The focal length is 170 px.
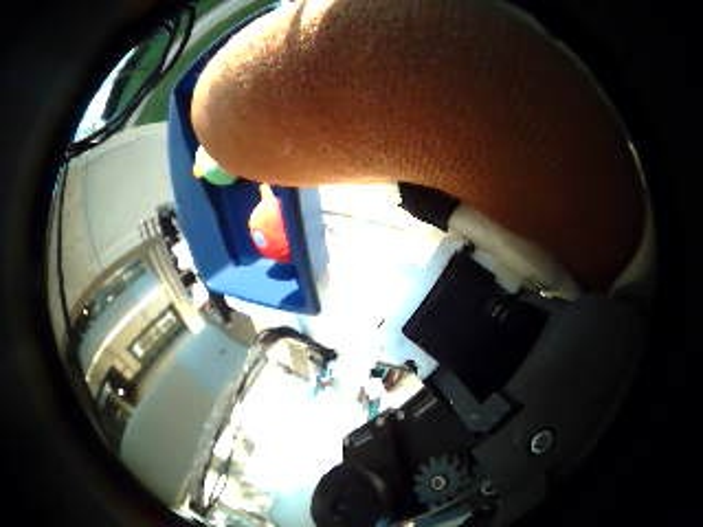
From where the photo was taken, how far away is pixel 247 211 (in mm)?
256

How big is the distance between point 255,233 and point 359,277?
161mm

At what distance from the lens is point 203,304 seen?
603mm

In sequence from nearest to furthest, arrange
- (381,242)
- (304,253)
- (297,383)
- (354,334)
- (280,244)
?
(304,253), (280,244), (381,242), (354,334), (297,383)

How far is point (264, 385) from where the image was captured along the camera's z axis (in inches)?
92.58

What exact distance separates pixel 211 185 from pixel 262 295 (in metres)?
0.226

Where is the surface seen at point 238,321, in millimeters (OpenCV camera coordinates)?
(-1867, 1050, 2369)

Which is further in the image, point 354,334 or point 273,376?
point 273,376

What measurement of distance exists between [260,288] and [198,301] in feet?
2.218

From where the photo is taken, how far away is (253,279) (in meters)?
0.247

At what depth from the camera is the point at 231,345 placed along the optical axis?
2.847m

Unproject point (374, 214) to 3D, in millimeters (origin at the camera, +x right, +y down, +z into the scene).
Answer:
(32, -58, 209)

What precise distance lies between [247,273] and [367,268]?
8.27 inches

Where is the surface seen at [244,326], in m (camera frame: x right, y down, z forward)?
(-1.725, 1.103, 2.350)

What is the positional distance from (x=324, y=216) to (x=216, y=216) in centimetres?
21.4

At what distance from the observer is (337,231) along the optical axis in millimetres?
234

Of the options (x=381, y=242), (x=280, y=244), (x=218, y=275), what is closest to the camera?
(x=280, y=244)

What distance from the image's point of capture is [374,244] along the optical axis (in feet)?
0.750

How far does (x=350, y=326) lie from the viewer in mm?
323

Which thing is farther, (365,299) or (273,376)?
(273,376)

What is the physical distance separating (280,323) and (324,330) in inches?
5.18

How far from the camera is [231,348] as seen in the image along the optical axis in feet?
9.198

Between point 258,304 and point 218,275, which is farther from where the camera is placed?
point 218,275
